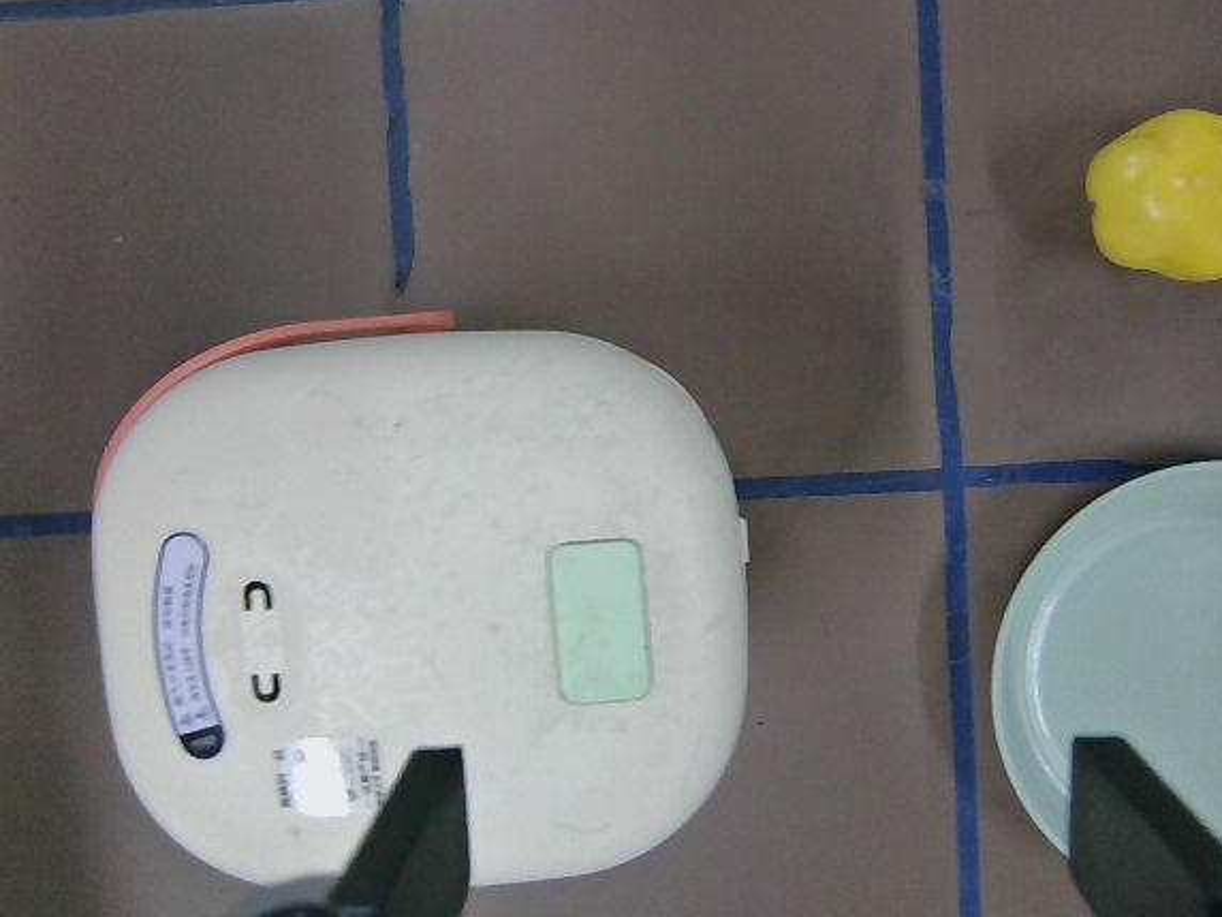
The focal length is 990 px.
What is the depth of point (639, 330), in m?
0.455
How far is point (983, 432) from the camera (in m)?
0.453
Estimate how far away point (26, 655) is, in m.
0.469
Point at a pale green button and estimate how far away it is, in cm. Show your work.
Position in the image: (601, 616)
Edges: (593, 541), (608, 703)
Size in pixels = √((608 − 593)² + (703 − 541)²) = 163 px
True size ≈ 4.5 cm
Depth = focal length × true size ÷ size in pixels = 990 × 4.5 ÷ 163 = 27.3 cm
